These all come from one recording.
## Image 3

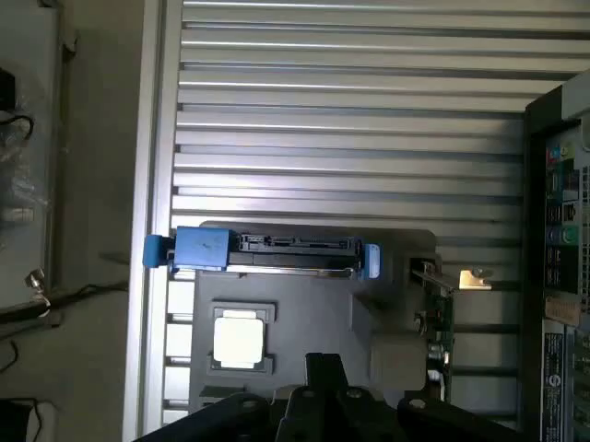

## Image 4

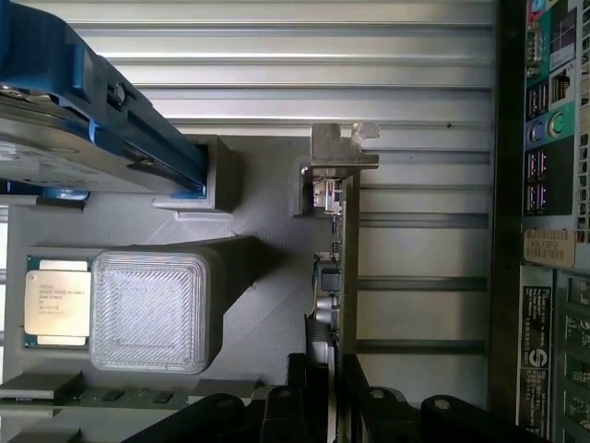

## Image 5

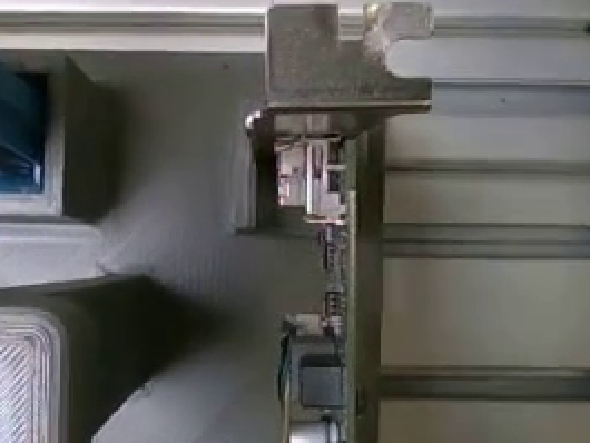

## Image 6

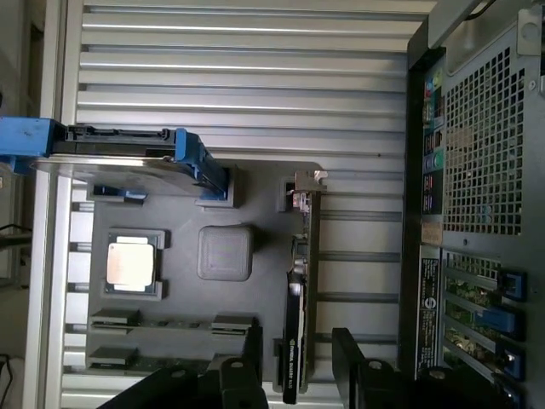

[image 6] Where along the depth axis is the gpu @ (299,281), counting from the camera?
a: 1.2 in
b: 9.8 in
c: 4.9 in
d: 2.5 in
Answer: b
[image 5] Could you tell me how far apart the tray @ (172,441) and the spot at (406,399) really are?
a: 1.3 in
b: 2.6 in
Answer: b
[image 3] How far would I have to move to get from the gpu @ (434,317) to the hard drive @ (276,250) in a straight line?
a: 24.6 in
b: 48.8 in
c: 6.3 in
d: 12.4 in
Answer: c
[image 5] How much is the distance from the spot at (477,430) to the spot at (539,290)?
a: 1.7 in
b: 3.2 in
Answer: a
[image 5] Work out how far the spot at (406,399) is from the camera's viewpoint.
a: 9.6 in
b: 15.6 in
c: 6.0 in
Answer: a
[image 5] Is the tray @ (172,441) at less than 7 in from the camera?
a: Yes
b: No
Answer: b
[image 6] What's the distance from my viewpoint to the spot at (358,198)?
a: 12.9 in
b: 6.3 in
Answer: a
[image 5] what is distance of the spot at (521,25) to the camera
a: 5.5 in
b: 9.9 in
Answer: b
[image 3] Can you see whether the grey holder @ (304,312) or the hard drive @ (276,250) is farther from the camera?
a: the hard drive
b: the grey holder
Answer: b
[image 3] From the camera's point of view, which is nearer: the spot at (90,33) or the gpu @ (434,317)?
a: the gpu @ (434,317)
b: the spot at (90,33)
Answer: a
